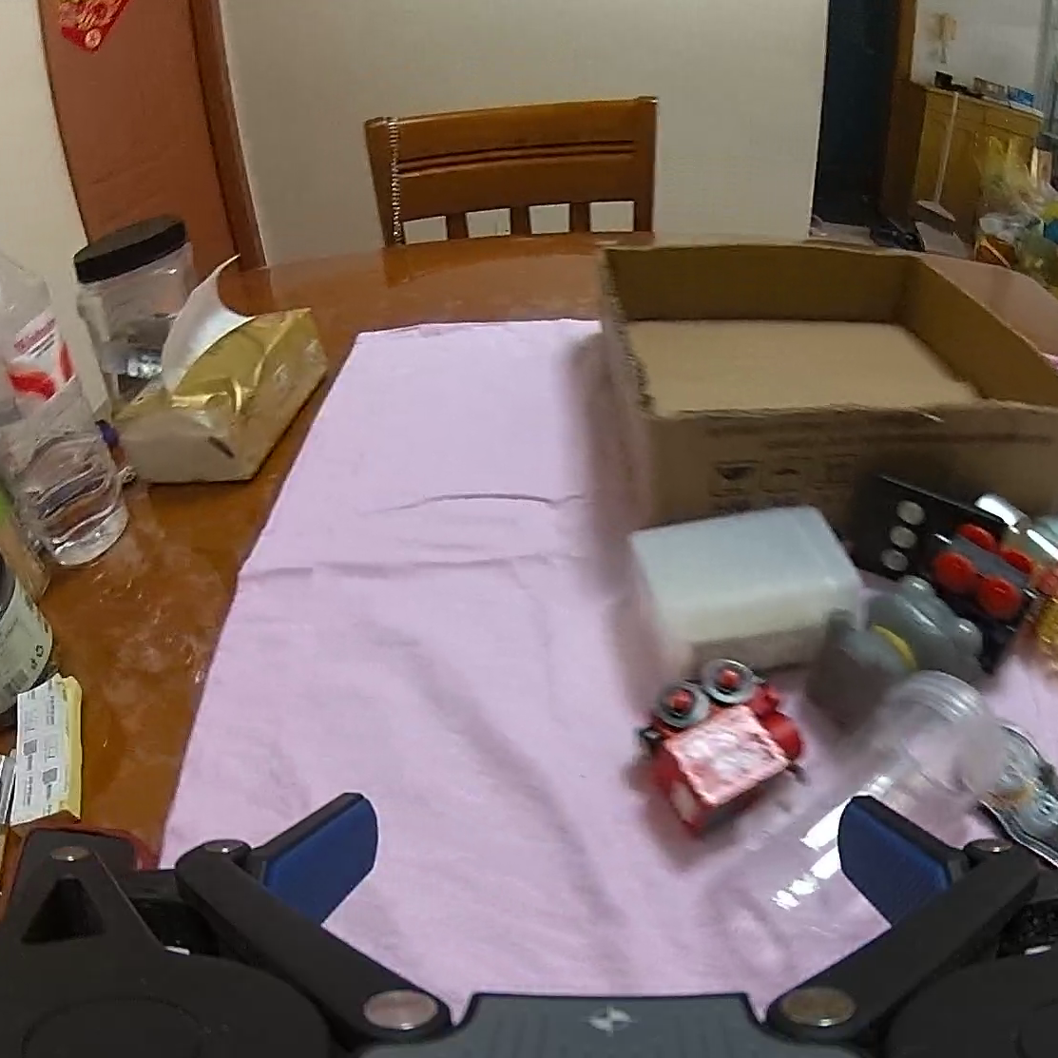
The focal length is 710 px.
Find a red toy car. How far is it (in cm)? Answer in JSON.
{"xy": [720, 734], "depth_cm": 23.6}
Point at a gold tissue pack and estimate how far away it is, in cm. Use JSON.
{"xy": [207, 430], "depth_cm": 35.6}
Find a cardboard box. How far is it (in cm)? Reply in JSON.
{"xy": [778, 374], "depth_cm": 42.7}
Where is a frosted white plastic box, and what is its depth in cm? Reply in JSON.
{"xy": [746, 588], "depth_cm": 26.5}
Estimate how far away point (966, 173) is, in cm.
286.7
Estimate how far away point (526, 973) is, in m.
0.208
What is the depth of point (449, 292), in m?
0.561
